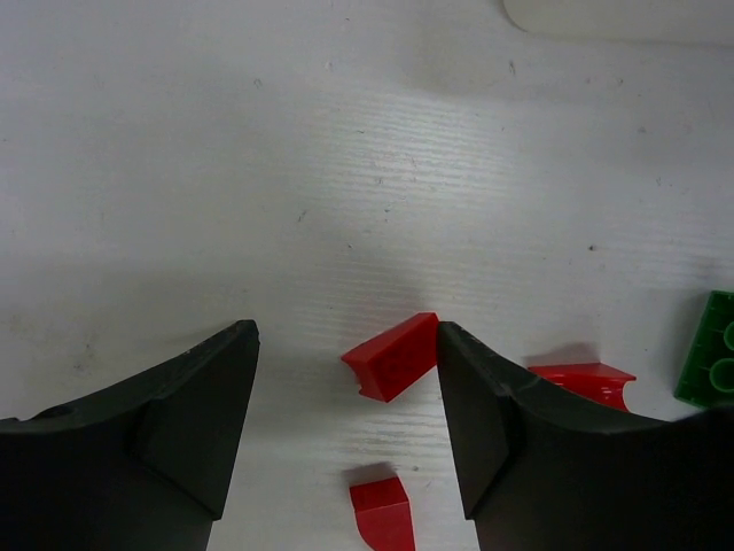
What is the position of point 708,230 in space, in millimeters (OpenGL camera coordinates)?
(137, 21, -179)

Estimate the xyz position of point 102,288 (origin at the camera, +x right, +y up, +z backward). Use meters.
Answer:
(-0.086, -0.002, -0.144)

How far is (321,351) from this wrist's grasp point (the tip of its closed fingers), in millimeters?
16

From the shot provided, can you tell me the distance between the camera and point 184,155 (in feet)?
0.474

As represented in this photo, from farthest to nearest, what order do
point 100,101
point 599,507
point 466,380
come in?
1. point 100,101
2. point 466,380
3. point 599,507

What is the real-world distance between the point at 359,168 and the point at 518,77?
67mm

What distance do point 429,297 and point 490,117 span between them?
0.068 m

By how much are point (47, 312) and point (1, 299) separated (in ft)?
0.045

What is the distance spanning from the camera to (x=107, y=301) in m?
0.144

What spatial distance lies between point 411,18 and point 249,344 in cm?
12.2

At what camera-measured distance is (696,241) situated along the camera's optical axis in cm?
17.8

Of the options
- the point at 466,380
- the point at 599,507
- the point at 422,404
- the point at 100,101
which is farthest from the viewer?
the point at 422,404

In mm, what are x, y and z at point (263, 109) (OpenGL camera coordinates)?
(-35, 57, -147)

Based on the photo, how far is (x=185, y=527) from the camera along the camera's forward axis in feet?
0.300

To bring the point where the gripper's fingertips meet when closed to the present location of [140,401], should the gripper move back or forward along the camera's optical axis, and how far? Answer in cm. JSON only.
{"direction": "back", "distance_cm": 6.8}

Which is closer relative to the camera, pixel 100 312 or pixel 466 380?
pixel 466 380

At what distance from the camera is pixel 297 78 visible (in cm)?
14.8

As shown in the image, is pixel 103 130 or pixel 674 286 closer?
pixel 103 130

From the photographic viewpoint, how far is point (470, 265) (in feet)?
0.537

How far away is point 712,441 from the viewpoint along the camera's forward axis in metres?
0.038

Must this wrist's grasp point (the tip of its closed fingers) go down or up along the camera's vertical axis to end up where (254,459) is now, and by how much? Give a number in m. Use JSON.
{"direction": "down", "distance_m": 0.046}

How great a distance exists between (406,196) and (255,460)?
10.7 cm

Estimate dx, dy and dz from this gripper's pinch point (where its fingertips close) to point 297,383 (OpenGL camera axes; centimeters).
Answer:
(-1.9, -1.9, -0.8)

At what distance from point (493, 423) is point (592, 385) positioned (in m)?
0.096

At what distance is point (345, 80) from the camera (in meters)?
0.151

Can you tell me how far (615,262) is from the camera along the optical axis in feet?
0.569
